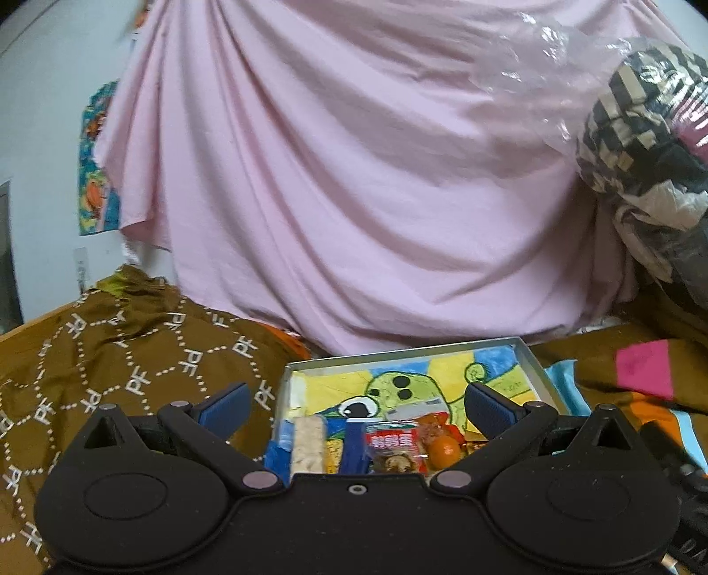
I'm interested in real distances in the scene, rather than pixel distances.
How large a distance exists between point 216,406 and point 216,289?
1.505 feet

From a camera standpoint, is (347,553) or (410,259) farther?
(410,259)

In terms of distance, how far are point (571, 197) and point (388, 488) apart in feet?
1.920

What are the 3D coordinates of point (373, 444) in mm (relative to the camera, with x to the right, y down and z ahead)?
(18, 156, 349)

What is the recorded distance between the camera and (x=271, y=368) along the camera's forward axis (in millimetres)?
415

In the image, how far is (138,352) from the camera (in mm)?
346

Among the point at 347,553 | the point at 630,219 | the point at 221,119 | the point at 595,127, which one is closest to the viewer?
the point at 347,553

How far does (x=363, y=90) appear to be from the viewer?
17.23 inches

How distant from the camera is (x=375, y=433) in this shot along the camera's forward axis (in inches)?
14.29

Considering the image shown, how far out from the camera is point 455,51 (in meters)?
0.412

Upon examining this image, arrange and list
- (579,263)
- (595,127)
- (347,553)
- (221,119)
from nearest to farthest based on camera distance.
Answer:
(347,553) < (595,127) < (221,119) < (579,263)

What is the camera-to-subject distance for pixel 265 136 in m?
0.477

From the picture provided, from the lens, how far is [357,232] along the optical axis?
0.508 metres

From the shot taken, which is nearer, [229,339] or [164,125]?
[229,339]

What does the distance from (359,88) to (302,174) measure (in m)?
0.170

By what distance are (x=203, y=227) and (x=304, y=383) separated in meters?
0.301

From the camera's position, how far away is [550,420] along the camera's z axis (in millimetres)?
80

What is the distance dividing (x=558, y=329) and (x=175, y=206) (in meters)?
0.672

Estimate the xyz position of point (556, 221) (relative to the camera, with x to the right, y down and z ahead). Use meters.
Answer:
(0.336, -0.141, 0.474)

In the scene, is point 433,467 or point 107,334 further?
point 107,334

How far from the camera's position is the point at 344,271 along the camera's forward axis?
496 mm

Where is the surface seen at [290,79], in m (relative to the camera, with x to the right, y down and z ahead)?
(-0.109, -0.368, 0.441)

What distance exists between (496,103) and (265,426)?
23.47 inches
